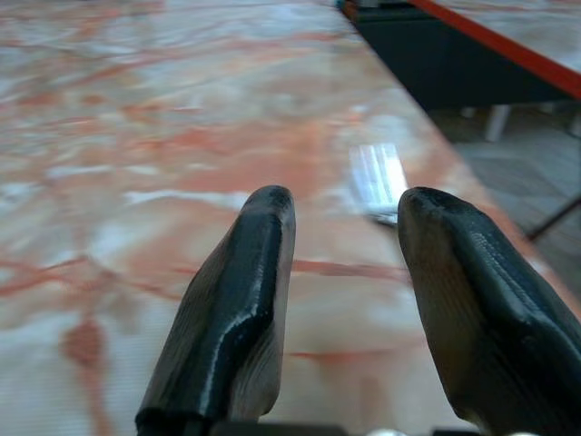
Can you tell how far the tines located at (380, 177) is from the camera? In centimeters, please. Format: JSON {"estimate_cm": 20.5}
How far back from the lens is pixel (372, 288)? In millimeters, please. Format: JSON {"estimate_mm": 146}
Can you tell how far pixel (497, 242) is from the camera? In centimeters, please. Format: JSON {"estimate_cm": 6.5}
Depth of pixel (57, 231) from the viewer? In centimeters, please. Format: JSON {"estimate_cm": 18.5}
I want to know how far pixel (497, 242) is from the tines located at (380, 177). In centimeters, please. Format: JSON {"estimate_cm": 14.3}
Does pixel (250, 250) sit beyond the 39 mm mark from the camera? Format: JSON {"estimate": true}
